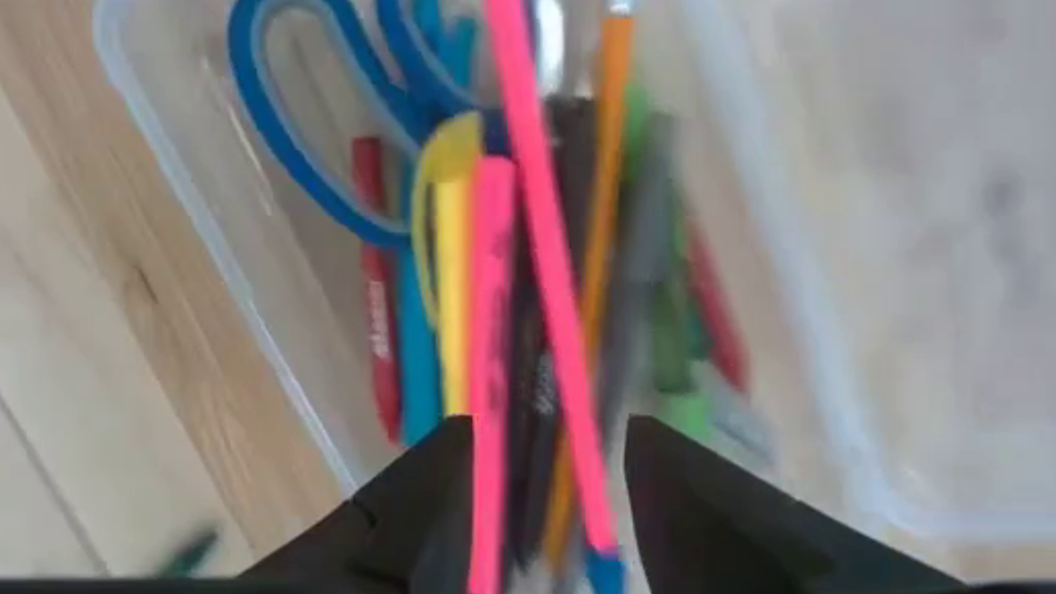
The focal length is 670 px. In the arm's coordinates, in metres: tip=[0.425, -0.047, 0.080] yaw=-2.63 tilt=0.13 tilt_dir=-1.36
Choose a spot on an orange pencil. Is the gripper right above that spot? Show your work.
Orange pencil: pixel (605, 179)
Spot straight below the gripper: (523, 348)
Error right in the image: about 0.019 m
Error up in the image: about 0.041 m
Image right, in the arm's axes = (cos(yaw), sin(yaw)) = (cos(-2.63), sin(-2.63)) = (-0.872, -0.490)
Image up, in the arm's axes = (-sin(yaw), cos(yaw)) = (0.490, -0.872)
Move = error right * image right + error up * image up = 0.019 * (-0.872, -0.490) + 0.041 * (0.490, -0.872) = (0.004, -0.045) m
Target = tip + move = (0.425, -0.047) + (0.004, -0.045) = (0.429, -0.092) m
Distance to move = sqrt(0.004^2 + (-0.045)^2) = 0.045 m
Lined up (within 0.02 m)? 0.045 >= 0.02, so no
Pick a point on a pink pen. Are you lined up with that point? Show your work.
Pink pen: pixel (537, 241)
Spot straight below the gripper: (523, 348)
Error right in the image: about 0.002 m
Error up in the image: about 0.028 m
Image right, in the arm's axes = (cos(yaw), sin(yaw)) = (cos(-2.63), sin(-2.63)) = (-0.872, -0.490)
Image up, in the arm's axes = (-sin(yaw), cos(yaw)) = (0.490, -0.872)
Move = error right * image right + error up * image up = 0.002 * (-0.872, -0.490) + 0.028 * (0.490, -0.872) = (0.012, -0.025) m
Target = tip + move = (0.425, -0.047) + (0.012, -0.025) = (0.437, -0.072) m
Distance to move = sqrt(0.012^2 + (-0.025)^2) = 0.028 m
Lined up (within 0.02 m)? 0.028 >= 0.02, so no
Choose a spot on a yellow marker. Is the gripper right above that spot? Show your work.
Yellow marker: pixel (442, 220)
Spot straight below the gripper: (523, 348)
Error right in the image: about -0.020 m
Error up in the image: about 0.032 m
Image right, in the arm's axes = (cos(yaw), sin(yaw)) = (cos(-2.63), sin(-2.63)) = (-0.872, -0.490)
Image up, in the arm's axes = (-sin(yaw), cos(yaw)) = (0.490, -0.872)
Move = error right * image right + error up * image up = -0.020 * (-0.872, -0.490) + 0.032 * (0.490, -0.872) = (0.033, -0.018) m
Target = tip + move = (0.425, -0.047) + (0.033, -0.018) = (0.458, -0.065) m
Distance to move = sqrt(0.033^2 + (-0.018)^2) = 0.038 m
Lined up (within 0.02 m)? 0.038 >= 0.02, so no
